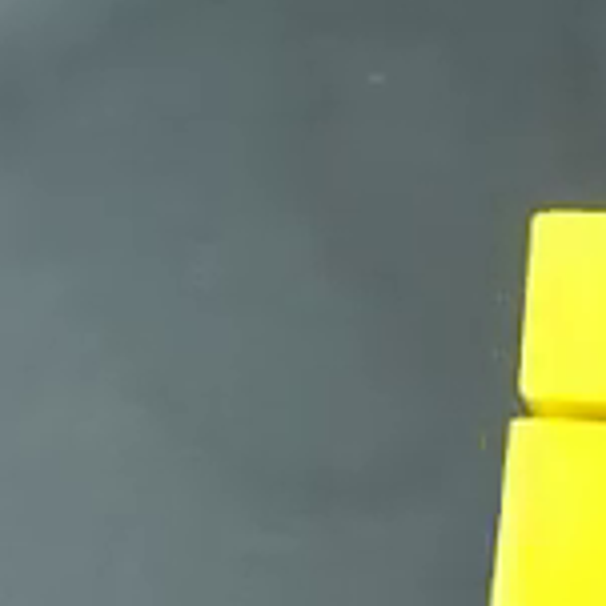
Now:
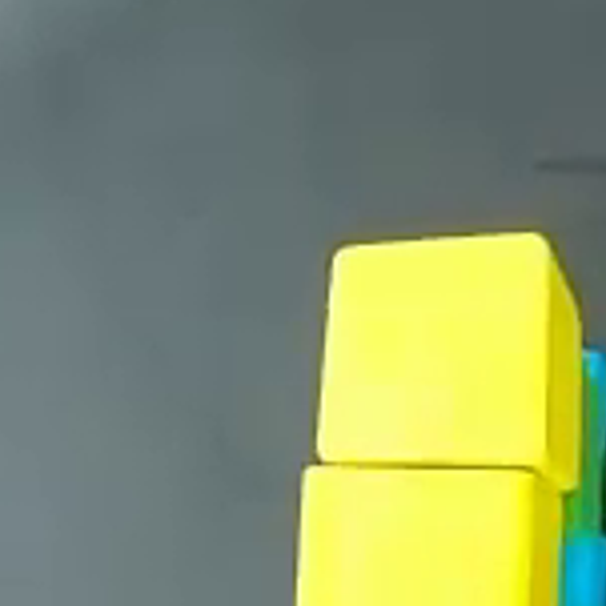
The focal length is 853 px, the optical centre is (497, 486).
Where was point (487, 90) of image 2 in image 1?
[553, 82]
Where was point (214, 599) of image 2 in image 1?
[284, 561]
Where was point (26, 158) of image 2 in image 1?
[71, 127]
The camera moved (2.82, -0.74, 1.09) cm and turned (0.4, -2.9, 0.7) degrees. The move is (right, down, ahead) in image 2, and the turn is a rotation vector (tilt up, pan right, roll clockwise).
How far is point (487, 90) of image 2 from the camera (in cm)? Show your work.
Match in image 1: (553, 82)
Lens distortion: too large to triangulate
Estimated depth ~ 20.8 cm
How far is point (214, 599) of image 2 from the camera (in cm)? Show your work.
Match in image 1: (284, 561)
Lens distortion: too large to triangulate
Estimated depth ~ 20.8 cm
